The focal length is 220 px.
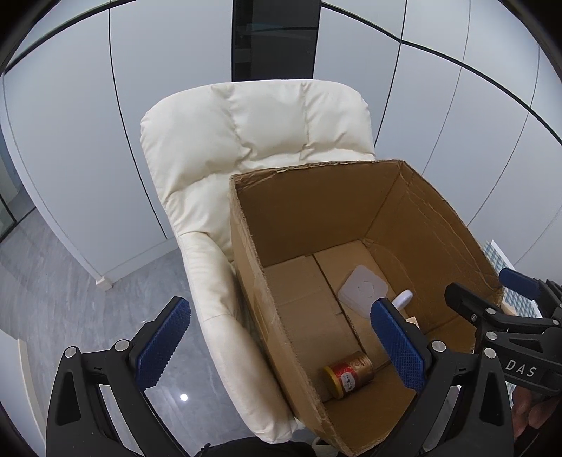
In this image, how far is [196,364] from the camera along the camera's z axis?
2.085 ft

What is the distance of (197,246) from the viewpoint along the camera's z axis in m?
0.31

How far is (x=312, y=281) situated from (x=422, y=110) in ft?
4.42

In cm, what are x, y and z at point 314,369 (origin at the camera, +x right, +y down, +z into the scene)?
(5.7, 21.1, 29.6)

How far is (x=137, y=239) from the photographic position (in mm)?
754

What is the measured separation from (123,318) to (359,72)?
1639 mm

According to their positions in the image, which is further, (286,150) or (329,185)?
(286,150)

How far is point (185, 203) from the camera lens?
329mm

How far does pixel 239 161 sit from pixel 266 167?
62 mm

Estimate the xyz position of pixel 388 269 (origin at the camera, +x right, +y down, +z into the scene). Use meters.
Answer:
(0.231, 0.067, 0.412)

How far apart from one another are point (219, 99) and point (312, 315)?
421mm

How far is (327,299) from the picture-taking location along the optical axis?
0.37 metres

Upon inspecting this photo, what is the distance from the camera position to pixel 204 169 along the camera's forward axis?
336 mm

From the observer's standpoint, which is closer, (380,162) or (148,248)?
(380,162)

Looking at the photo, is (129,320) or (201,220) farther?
(129,320)

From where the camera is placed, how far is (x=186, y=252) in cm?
31.1

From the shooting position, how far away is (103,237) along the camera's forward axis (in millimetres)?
627

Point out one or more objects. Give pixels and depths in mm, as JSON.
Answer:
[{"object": "round white container", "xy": [403, 298], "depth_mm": 342}, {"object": "cream chair", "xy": [253, 140], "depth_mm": 390}, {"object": "open cardboard box", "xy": [316, 218], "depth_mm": 345}, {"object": "flat white square lid", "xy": [361, 290], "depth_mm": 361}]
